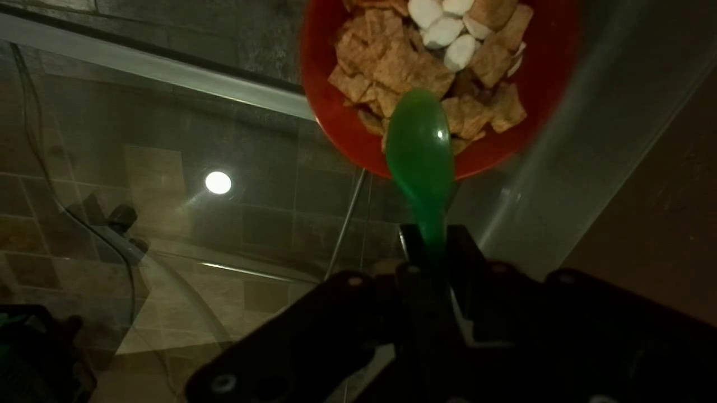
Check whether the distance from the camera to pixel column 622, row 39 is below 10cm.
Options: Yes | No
No
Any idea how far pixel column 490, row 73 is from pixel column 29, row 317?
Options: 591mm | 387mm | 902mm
387mm
